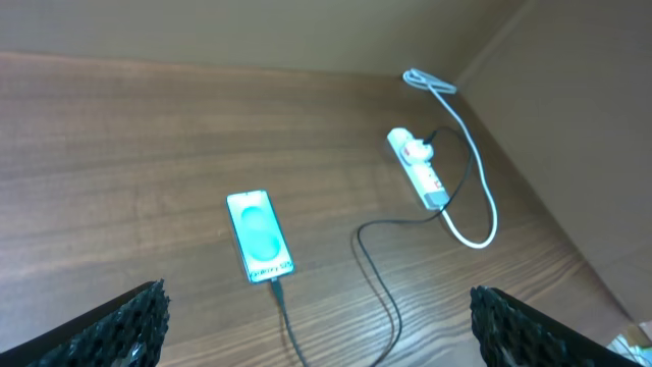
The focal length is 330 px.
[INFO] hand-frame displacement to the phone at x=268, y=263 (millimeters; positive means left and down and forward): +86, +243, +311
